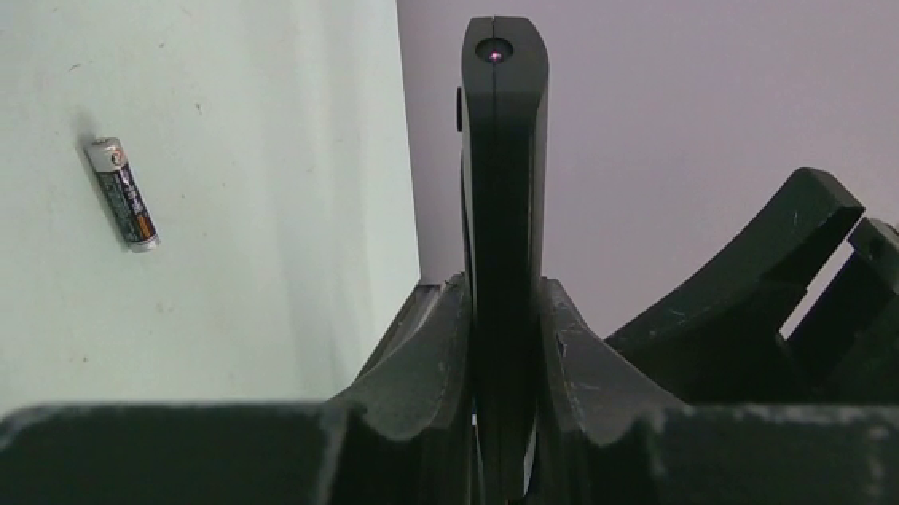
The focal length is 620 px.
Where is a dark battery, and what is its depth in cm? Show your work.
Position in the image: (107, 158)
Endpoints: (100, 139), (144, 250)
Size in the image = sqrt((144 - 100)^2 + (250 - 139)^2) = 119 px
True size ≈ 4.2 cm
Depth = focal length * true size / size in the image = 620 * 4.2 / 119 = 21.9 cm
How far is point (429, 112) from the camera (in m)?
0.71
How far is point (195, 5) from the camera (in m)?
0.27
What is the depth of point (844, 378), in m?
0.16
